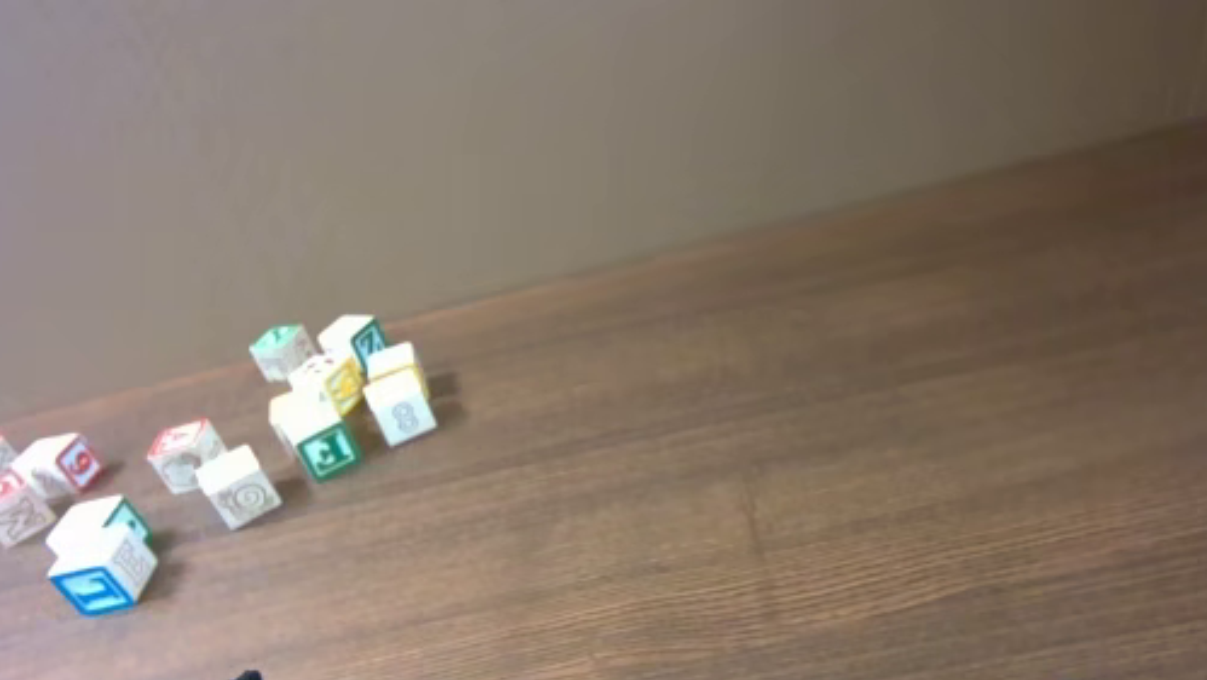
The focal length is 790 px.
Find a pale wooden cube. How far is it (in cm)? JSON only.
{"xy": [233, 482], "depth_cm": 42.1}
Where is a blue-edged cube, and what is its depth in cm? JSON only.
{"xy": [100, 572], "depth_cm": 38.4}
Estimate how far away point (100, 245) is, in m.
0.56
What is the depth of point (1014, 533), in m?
0.32
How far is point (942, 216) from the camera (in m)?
0.56
